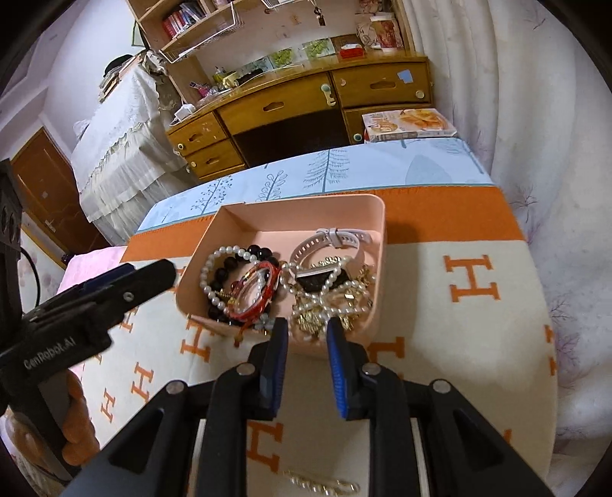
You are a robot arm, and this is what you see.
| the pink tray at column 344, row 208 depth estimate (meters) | 0.20 |
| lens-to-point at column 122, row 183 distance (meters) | 1.07 |
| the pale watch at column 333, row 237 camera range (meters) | 0.21 |
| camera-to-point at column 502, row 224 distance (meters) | 0.17 |
